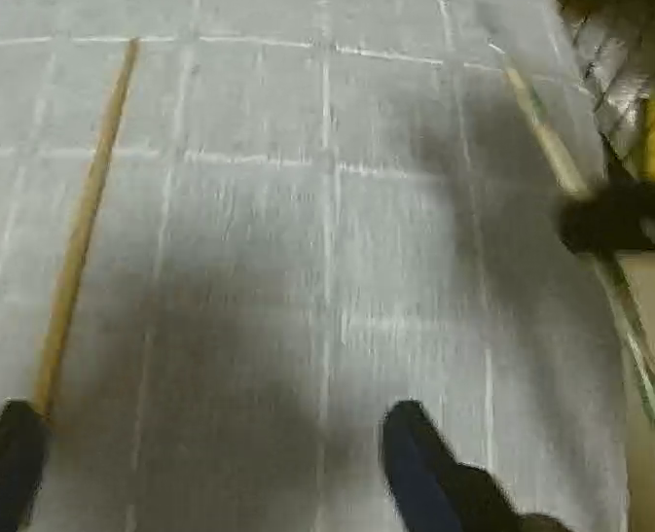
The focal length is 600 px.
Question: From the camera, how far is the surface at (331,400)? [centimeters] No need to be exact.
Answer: 23 cm

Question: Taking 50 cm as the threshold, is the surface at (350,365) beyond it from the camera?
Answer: no

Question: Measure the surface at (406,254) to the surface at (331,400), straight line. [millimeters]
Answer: 71 mm

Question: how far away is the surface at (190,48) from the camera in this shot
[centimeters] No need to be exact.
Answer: 28 cm

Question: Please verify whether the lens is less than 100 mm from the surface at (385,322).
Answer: no

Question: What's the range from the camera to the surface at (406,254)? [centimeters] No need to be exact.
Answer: 26 cm

